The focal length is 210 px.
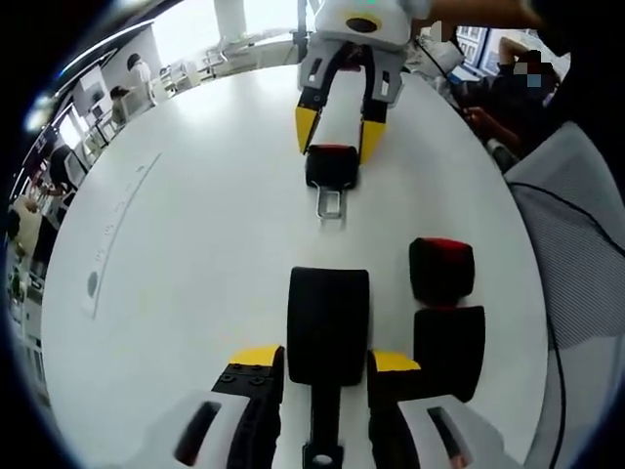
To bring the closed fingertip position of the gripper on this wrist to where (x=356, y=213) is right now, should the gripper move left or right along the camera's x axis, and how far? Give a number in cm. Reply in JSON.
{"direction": "right", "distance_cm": 2.9}

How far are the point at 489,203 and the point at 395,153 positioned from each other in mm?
136

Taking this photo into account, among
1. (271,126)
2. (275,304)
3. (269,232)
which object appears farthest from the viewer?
(271,126)

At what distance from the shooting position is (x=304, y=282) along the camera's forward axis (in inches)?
4.78

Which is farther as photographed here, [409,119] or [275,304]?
[409,119]

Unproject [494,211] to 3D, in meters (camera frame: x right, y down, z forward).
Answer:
(0.213, -0.046, 0.185)

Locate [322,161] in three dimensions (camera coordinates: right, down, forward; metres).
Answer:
(0.002, -0.081, 0.179)

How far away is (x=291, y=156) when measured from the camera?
0.699ft

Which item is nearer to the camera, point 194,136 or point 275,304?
point 275,304

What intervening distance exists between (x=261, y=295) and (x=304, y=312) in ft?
0.162

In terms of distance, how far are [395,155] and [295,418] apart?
27.5 centimetres

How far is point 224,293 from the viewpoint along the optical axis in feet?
0.490

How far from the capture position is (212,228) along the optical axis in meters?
0.175

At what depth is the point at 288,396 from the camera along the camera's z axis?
0.389 ft

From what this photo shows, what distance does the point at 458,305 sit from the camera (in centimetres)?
14.3

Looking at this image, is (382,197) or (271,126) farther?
(271,126)

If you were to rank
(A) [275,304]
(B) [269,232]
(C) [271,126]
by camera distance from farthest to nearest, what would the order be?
(C) [271,126]
(B) [269,232]
(A) [275,304]

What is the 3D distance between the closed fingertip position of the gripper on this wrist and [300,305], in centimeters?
3.0

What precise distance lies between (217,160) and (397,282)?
24.1 centimetres

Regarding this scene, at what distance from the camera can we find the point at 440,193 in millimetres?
192

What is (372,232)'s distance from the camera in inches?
6.76

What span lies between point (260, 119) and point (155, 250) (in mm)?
228

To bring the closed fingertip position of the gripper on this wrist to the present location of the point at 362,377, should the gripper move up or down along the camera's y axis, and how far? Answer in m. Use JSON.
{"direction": "down", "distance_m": 0.031}

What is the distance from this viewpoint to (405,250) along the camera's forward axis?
0.539 ft

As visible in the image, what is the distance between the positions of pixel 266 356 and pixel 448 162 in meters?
0.285

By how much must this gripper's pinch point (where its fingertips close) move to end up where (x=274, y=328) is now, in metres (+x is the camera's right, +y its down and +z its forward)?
(-0.037, -0.001, 0.024)

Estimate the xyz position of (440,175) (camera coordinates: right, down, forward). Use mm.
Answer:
(142, -87, 205)
